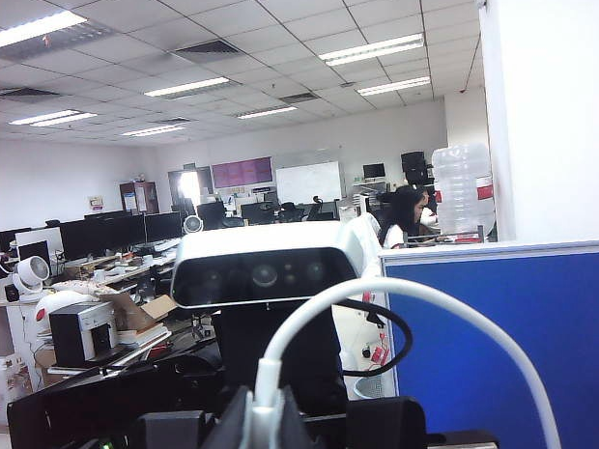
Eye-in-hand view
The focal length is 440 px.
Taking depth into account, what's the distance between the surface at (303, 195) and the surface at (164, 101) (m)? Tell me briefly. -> Approximately 2.02 m.
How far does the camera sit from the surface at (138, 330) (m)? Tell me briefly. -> Estimated at 2.68 m.
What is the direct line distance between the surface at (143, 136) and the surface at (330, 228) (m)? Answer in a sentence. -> It comes to 6.04 m.
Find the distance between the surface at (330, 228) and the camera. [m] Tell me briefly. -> Around 0.17 m.
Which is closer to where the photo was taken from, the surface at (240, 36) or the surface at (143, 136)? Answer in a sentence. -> The nearer one is the surface at (240, 36).
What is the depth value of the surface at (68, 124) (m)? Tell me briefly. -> About 5.23 m.
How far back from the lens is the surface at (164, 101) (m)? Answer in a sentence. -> It's about 4.83 m away.
